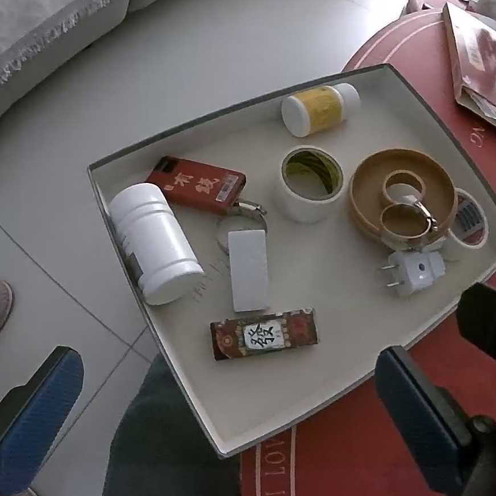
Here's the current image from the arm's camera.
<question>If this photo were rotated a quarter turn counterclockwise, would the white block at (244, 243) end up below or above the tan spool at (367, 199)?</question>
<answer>below</answer>
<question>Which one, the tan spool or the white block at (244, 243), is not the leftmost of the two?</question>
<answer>the tan spool</answer>
